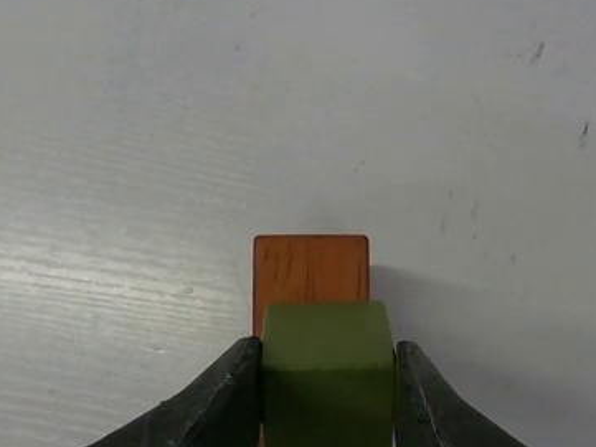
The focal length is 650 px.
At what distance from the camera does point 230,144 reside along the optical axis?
249 millimetres

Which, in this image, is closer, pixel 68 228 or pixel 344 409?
pixel 344 409

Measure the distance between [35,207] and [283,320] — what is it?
13.8 centimetres

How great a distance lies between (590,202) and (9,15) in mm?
233

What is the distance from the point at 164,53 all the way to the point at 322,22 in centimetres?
6.2

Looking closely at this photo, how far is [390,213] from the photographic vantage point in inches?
9.48

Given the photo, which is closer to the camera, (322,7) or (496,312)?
(496,312)

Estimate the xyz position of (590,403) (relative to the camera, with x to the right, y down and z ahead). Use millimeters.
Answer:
(107, 66, 224)

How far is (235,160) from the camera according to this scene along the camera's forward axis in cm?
24.8

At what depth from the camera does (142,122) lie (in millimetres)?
252

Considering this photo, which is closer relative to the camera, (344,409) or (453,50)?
(344,409)

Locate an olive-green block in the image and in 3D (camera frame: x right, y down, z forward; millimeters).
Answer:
(329, 381), at (7, 34, 136)

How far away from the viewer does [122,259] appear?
0.244 metres

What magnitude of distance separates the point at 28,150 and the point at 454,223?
0.529ft

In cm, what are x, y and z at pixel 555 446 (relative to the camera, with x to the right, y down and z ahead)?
(9.3, 8.1, 22.2)

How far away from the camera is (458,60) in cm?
25.0

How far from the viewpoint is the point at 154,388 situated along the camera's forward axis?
0.770ft

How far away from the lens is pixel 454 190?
0.241 meters
